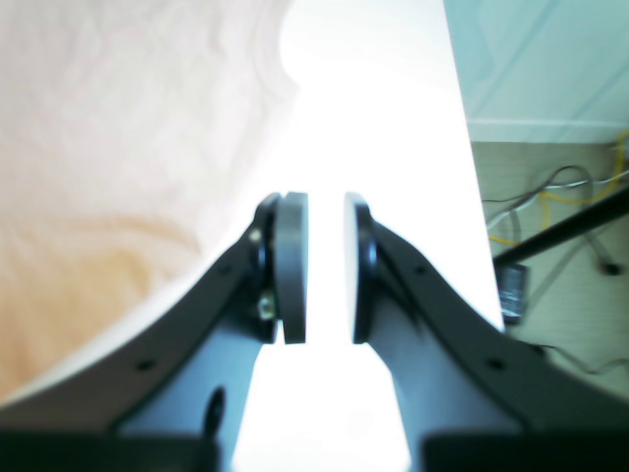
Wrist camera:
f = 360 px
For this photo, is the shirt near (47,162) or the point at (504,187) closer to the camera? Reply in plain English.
Of the shirt near (47,162) and the point at (504,187), the camera is closer to the shirt near (47,162).
